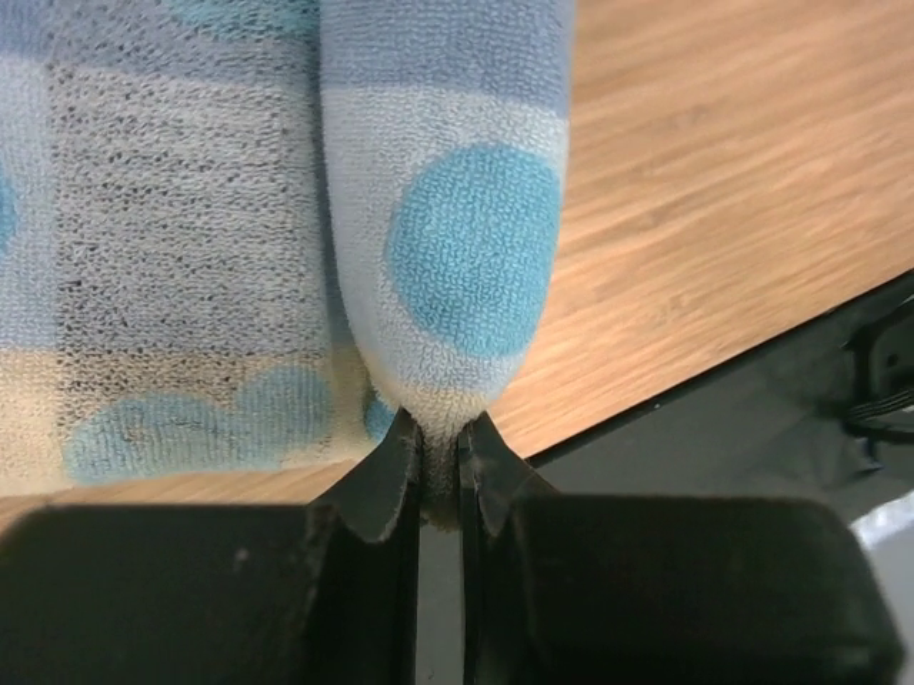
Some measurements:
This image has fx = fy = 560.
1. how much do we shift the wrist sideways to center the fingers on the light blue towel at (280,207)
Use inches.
1.7 inches to the left
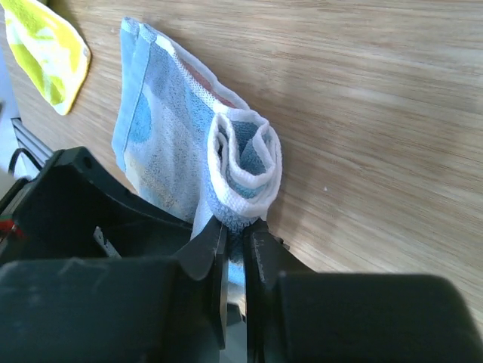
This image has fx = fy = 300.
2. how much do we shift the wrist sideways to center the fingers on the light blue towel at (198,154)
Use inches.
1.0 inches to the left
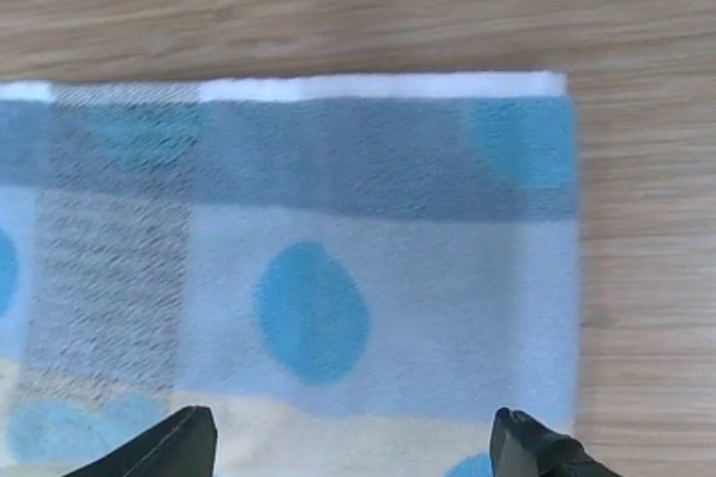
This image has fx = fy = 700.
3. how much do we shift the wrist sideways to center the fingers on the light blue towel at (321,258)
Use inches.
0.4 inches to the left
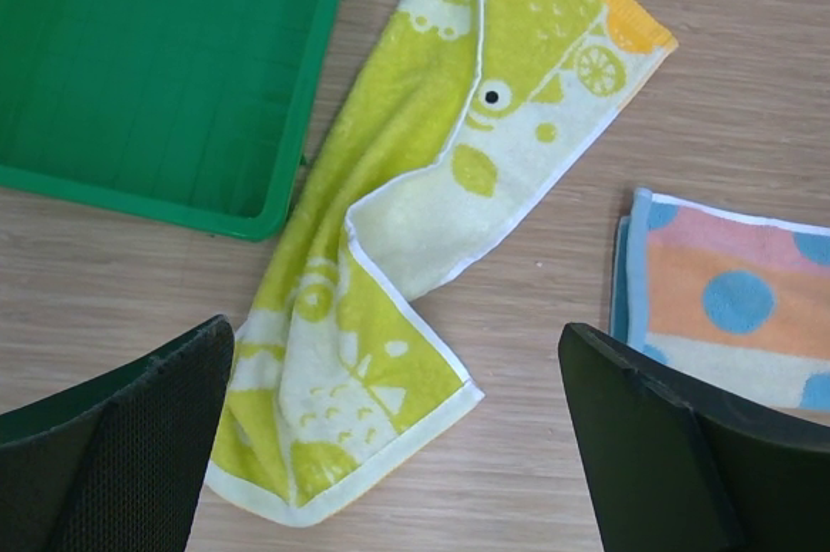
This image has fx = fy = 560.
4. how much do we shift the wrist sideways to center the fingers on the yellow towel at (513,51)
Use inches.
3.0 inches to the right
